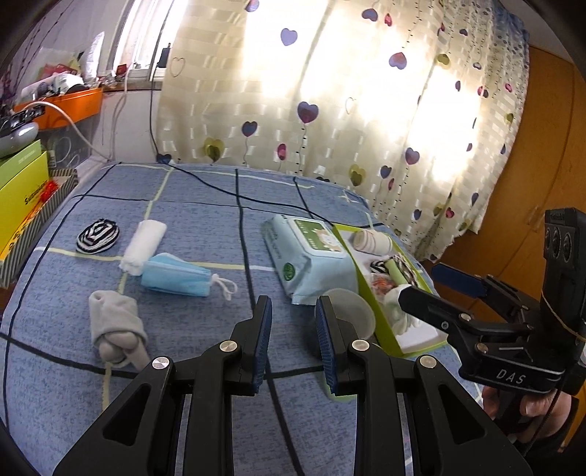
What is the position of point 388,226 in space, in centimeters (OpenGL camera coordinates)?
(42.7, 8.2, -92.0)

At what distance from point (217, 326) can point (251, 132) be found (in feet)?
1.62

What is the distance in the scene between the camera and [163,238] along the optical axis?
29.9 cm

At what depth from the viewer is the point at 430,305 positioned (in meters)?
0.12

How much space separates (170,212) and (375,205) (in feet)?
2.24

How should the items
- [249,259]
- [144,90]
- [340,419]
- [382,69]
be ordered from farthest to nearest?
[382,69], [144,90], [249,259], [340,419]

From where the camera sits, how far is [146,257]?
245mm

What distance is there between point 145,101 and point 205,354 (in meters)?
0.67

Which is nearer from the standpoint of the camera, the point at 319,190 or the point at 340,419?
the point at 340,419

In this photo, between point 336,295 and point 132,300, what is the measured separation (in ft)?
0.74

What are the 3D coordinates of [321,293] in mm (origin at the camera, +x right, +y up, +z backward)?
(37, -59, -271)

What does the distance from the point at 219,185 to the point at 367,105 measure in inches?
19.30

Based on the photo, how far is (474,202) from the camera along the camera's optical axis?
730 millimetres

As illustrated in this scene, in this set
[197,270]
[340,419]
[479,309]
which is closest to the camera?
[340,419]

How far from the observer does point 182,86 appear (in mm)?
374

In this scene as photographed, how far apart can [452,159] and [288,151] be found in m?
0.68

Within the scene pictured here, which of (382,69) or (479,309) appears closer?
(382,69)

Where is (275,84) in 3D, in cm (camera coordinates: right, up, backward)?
(-4.1, 40.8, -46.4)

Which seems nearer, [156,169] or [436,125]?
[156,169]

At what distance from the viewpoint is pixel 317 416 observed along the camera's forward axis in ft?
0.58

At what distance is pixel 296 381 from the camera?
206mm

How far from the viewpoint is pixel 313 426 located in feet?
0.55

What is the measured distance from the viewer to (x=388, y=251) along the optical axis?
1.440 ft
